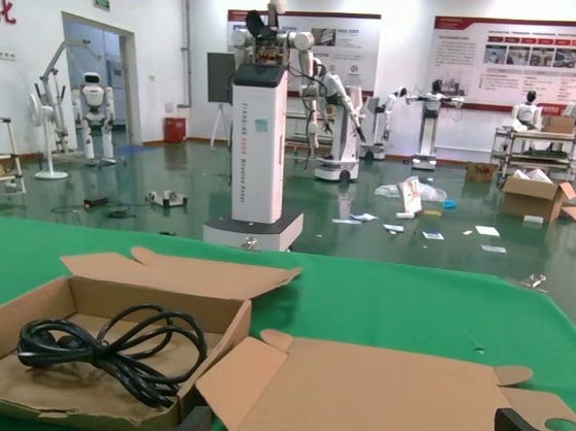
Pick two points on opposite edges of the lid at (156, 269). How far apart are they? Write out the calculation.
Actual span ≈ 30.6 cm
Endpoints: (63, 257), (280, 286)
Span in the image = √((280 − 63)² + (286 − 257)²) = 219 px
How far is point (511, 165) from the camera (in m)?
5.48
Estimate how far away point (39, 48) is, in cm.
477.5
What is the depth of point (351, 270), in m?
0.74
